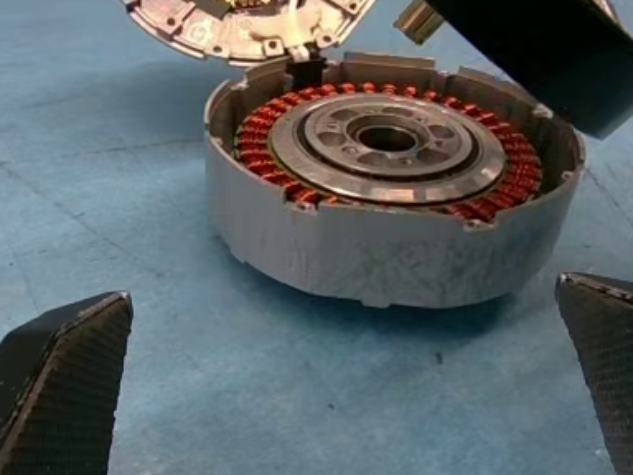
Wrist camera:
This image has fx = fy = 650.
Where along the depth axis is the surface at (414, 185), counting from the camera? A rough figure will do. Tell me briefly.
Measured from the camera, the surface at (414, 185) is 0.16 m away.
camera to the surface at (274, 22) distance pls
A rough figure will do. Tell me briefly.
The surface at (274, 22) appears at a camera distance of 0.20 m.
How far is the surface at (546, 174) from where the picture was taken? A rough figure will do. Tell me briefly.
The estimated depth of the surface at (546, 174) from the camera is 0.17 m.
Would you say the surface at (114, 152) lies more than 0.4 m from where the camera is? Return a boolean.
False
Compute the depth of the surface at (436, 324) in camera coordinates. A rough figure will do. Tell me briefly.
The estimated depth of the surface at (436, 324) from the camera is 0.16 m.
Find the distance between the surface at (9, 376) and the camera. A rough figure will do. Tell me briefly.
The camera is separated from the surface at (9, 376) by 0.07 m.
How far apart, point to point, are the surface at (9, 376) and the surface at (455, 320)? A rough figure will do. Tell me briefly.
The 3D distance between the surface at (9, 376) and the surface at (455, 320) comes to 0.11 m.
